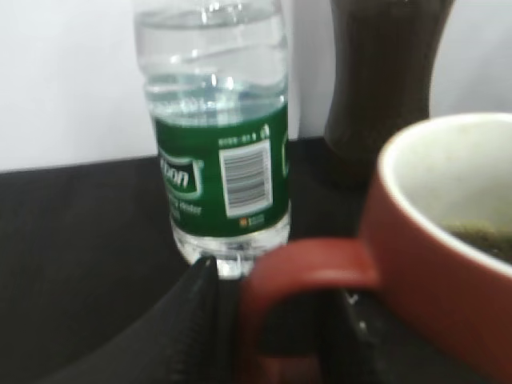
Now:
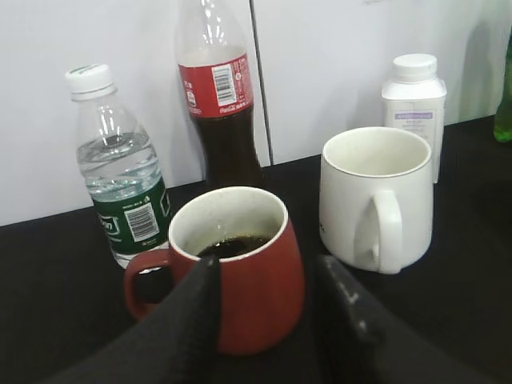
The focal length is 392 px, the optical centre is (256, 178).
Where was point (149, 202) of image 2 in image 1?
[267, 140]
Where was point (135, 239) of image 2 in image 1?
[228, 211]
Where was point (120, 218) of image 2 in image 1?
[208, 163]
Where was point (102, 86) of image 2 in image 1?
out of view
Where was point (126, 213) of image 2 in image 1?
[221, 154]
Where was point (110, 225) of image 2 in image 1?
[184, 176]
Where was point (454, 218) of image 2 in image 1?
out of view
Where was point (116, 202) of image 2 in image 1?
[206, 130]
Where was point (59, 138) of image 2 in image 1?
[93, 41]
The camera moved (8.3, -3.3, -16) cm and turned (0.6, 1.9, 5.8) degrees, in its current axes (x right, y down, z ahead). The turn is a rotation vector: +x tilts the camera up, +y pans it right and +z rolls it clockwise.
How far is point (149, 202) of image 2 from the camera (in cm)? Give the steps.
Same point in image 1: (267, 140)
Lens distortion: small
Without the rotation = (267, 140) rotated by (-0.6, -1.9, -5.8) degrees = (250, 144)
Disparity in x = 250 - 149 = 101 px
Pixels from centre = 250 - 256 = -6 px
Depth = (focal length * move right - pixels from centre * move ahead) / disparity = (392 * 8.3 - (-6) * (-16)) / 101 = (3253.6 - 96) / 101 = 3157.6 / 101 = 31.3 cm
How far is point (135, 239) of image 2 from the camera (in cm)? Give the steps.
Same point in image 1: (228, 211)
Lens distortion: small
Without the rotation = (228, 211) rotated by (-0.6, -1.9, -5.8) degrees = (219, 219)
Disparity in x = 219 - 135 = 84 px
Pixels from centre = 219 - 256 = -37 px
Depth = (focal length * move right - pixels from centre * move ahead) / disparity = (392 * 8.3 - (-37) * (-16)) / 84 = (3253.6 - 592) / 84 = 2661.6 / 84 = 31.7 cm
